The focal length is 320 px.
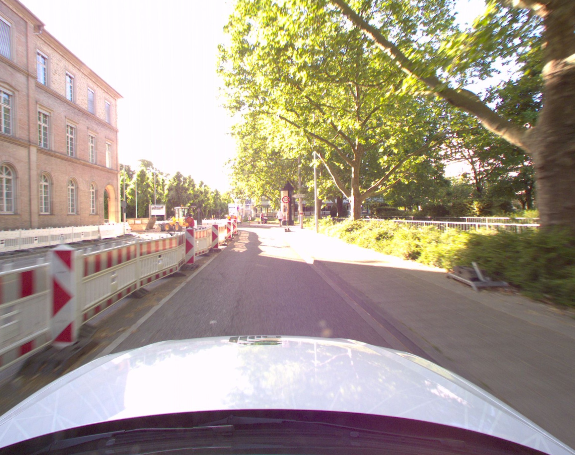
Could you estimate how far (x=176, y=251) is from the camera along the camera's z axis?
323 inches

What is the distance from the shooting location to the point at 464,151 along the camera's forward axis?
19536mm

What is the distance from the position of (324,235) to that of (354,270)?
40.9ft

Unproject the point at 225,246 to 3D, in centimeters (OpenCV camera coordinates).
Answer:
(-323, 94, 1619)

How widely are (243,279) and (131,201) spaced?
54062mm

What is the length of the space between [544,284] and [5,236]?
720 inches

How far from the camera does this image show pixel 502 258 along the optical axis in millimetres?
6169

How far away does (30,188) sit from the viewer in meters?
17.3

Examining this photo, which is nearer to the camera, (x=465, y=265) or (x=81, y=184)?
(x=465, y=265)

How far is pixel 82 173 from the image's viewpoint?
2342 cm

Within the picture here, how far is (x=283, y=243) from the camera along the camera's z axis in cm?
1785

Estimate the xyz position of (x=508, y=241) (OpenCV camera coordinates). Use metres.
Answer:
(3.82, 0.23, 6.19)

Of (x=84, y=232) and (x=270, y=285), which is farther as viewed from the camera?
(x=84, y=232)

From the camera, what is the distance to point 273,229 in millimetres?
31337

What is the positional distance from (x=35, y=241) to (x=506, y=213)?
752 inches

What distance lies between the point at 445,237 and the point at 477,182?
15.1 metres

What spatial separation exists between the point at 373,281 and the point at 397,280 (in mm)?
456

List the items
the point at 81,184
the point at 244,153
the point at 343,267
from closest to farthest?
the point at 343,267 → the point at 81,184 → the point at 244,153

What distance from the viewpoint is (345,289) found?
663 cm

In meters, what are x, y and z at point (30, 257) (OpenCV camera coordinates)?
(-11.93, 1.39, 13.67)

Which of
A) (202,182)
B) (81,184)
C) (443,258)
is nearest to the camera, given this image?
(443,258)

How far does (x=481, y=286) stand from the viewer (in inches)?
241

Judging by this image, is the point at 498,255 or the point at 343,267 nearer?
the point at 498,255
